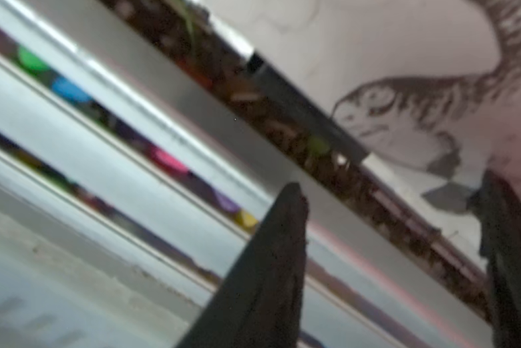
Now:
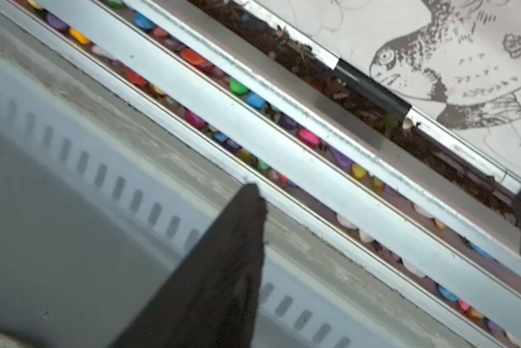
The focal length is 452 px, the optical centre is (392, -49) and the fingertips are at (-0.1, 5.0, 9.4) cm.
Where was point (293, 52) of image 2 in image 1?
[171, 14]
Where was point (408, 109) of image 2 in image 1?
[366, 153]
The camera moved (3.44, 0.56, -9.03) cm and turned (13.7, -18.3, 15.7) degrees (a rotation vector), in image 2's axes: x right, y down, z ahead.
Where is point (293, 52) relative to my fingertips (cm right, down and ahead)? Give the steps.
Match in image 1: (171, 14)
Lens distortion: small
Without the rotation = (171, 14) rotated by (-13.7, 18.3, -15.7) degrees = (358, 157)
Parallax in y = 157 - 52 = 105 px
Pixels from centre = 157 - (-49) = 206 px
Depth = (focal length * move down - pixels from centre * move ahead) / parallax = (452 * 0.56 - 206 * (-9.03)) / 105 = (253.12 - (-1860.18)) / 105 = 2113.3 / 105 = 20.1 cm
Right of the camera: about -4.4 cm
Down from the camera: about 4.2 cm
From the fingertips = (right, down, depth) - fingertips = (-4.4, 4.2, 20.1) - (-0.1, 5.0, 9.4) = (-4.3, -0.8, 10.7) cm
Between the fingers? no
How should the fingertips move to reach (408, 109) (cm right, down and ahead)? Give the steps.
Match in image 1: (366, 153)
Lens distortion: small
Without the rotation = (366, 153) rotated by (-13.7, 18.3, -15.7) degrees = (607, 296)
Parallax in x = 607 - 408 = 199 px
Pixels from centre = 607 - 392 = 215 px
Depth = (focal length * move right - pixels from centre * move ahead) / parallax = (452 * 3.44 - 215 * (-9.03)) / 199 = (1554.88 - (-1941.45)) / 199 = 3496.33 / 199 = 17.6 cm
Right of the camera: about 0.6 cm
Down from the camera: about 5.7 cm
From the fingertips = (right, down, depth) - fingertips = (0.6, 5.7, 17.6) - (-0.1, 5.0, 9.4) = (0.7, 0.7, 8.2) cm
Between the fingers? no
